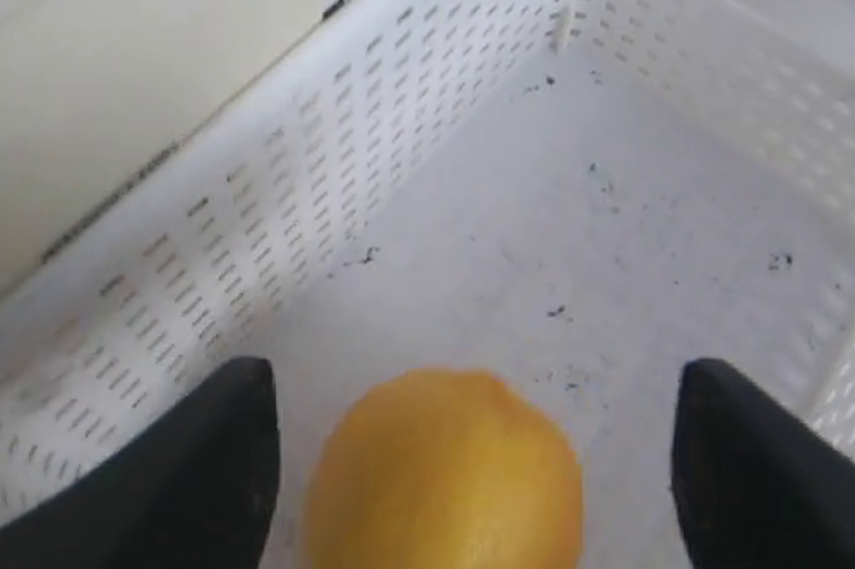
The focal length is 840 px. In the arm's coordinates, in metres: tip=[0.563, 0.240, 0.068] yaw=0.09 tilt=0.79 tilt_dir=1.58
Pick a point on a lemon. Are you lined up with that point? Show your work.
Lemon: pixel (444, 509)
Going straight down, the gripper lands at: (454, 461)
Gap right in the image ≈ -0.001 m
Gap up in the image ≈ -0.008 m
Image right, in the arm's axes = (cos(yaw), sin(yaw)) = (cos(0.09), sin(0.09)) = (0.996, 0.090)
Image up, in the arm's axes = (-sin(yaw), cos(yaw)) = (-0.090, 0.996)
Move = gap right × image right + gap up × image up = -0.001 × (0.996, 0.090) + (-0.008) × (-0.090, 0.996) = (0.000, -0.008) m
Goal = tip + move = (0.563, 0.240) + (0.000, -0.008) = (0.563, 0.232) m
Length of the move = √(0.000² + (-0.008)²) = 0.008 m
Lined up (within 0.02 m)? 0.008 < 0.02, so yes
